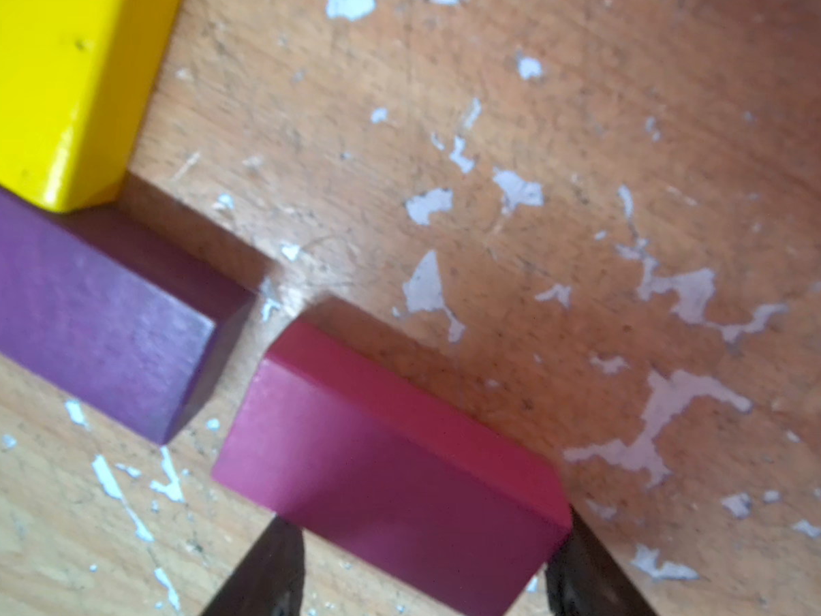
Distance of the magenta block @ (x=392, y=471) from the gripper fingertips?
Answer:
Roughly 0.023 m.
